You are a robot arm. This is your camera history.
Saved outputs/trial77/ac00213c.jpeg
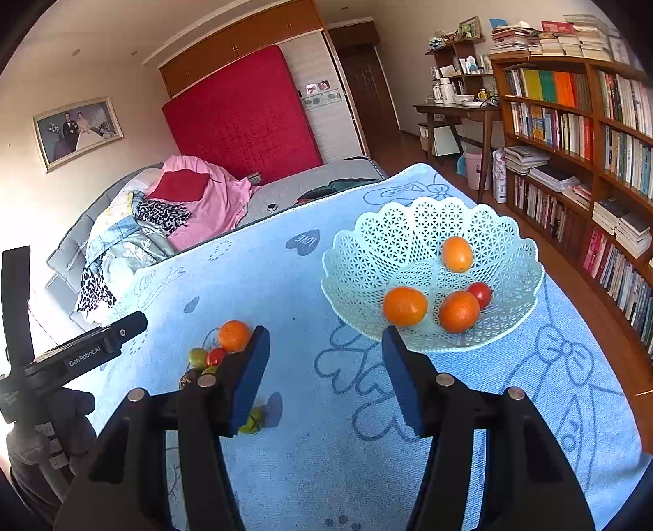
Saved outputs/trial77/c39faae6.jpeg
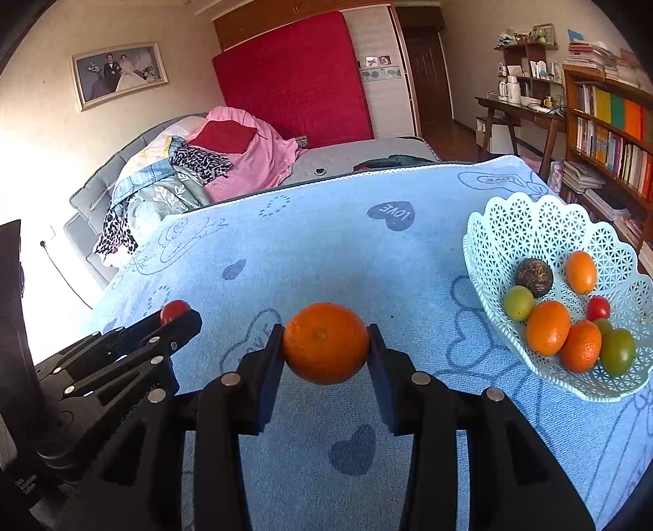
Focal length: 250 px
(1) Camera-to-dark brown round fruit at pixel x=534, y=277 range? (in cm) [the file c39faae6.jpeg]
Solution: 15.8 cm
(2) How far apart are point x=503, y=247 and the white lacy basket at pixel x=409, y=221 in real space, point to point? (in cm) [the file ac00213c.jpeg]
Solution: 12.2 cm
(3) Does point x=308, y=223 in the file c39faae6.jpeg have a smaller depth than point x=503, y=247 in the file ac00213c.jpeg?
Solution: no
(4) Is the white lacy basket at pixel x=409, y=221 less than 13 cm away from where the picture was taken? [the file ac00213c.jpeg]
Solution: no
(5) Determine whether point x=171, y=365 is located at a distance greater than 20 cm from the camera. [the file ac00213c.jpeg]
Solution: yes
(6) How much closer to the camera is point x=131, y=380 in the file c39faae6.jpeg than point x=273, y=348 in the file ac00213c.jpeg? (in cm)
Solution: 18.5 cm
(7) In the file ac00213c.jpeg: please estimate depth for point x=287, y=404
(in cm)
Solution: 20.6 cm
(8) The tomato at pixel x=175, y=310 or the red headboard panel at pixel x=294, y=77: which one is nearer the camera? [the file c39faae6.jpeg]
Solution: the tomato
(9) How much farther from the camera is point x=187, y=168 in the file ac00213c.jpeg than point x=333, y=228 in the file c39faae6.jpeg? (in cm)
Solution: 150.0 cm
